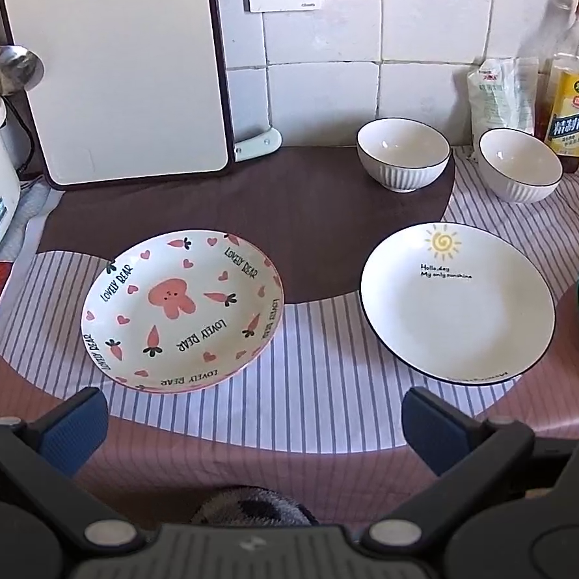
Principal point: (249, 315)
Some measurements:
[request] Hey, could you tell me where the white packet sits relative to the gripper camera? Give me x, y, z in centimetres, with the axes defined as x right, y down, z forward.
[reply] [36.4, -29.0, 58.4]
